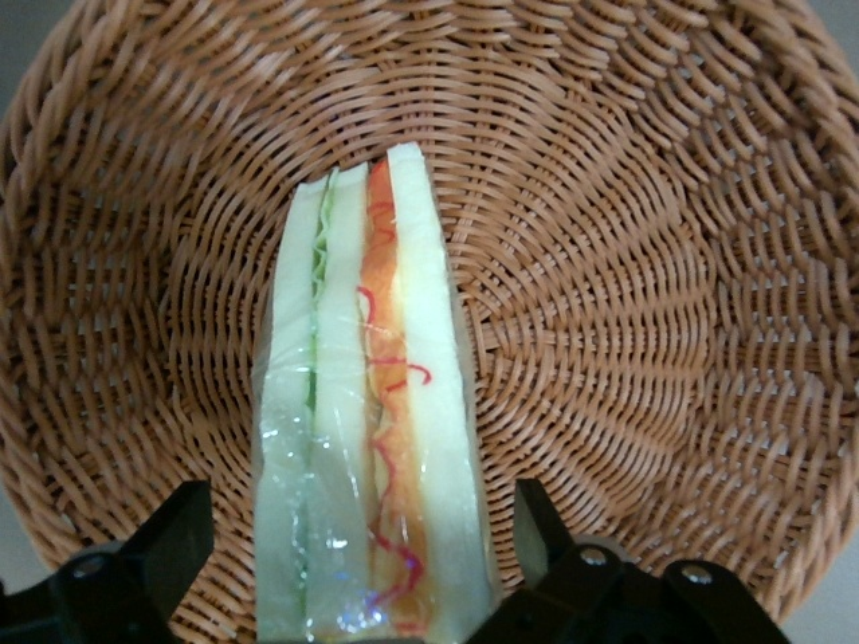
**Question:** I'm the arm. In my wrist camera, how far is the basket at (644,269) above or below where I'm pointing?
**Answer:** You need 69mm up.

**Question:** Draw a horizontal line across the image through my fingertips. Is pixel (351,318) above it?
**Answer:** Yes.

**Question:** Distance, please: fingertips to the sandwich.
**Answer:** 55mm in a straight line.

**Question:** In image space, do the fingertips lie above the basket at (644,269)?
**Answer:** No.

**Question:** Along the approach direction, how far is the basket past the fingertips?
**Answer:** Approximately 43mm.

